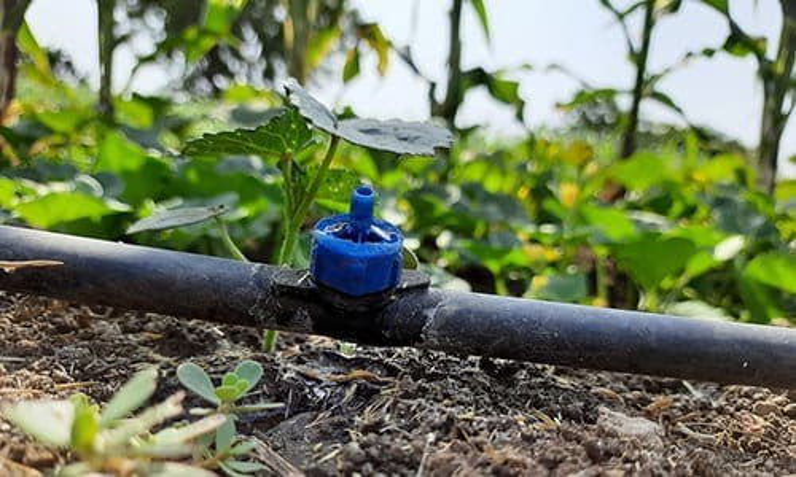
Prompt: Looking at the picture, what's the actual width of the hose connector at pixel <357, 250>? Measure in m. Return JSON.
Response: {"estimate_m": 0.02}

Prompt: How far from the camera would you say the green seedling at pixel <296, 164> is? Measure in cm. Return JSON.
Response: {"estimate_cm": 44}

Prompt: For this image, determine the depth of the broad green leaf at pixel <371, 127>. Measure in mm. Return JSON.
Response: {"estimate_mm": 425}

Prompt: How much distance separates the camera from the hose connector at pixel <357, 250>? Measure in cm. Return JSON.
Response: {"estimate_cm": 40}

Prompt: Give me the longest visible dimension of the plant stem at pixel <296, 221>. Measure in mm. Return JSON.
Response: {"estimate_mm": 64}

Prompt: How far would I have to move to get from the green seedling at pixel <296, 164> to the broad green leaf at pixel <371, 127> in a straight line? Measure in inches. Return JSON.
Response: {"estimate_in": 1}

